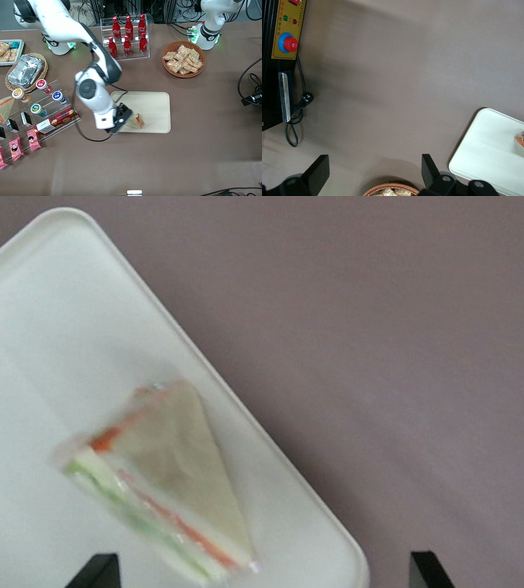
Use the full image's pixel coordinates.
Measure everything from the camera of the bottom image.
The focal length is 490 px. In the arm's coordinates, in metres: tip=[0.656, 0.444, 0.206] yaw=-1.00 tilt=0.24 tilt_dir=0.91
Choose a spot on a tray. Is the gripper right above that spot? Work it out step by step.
Tray: at (3, 388)
Where the gripper would land: (312, 487)
Offset right in the image: about -0.242 m
Offset up in the image: about 0.078 m
Image right, in the arm's axes = (cos(yaw), sin(yaw)) = (cos(-1.00), sin(-1.00)) = (0.540, -0.841)
Image up, in the arm's axes = (-sin(yaw), cos(yaw)) = (0.841, 0.540)
Move = offset right * image right + offset up * image up = -0.242 * (0.540, -0.841) + 0.078 * (0.841, 0.540) = (-0.065, 0.246) m
New position = tip + move = (0.656, 0.444) + (-0.065, 0.246) = (0.591, 0.690) m
Length of the move = sqrt((-0.065)^2 + 0.246^2) = 0.254 m
Lined up (within 0.02 m)? 0.254 >= 0.02, so no
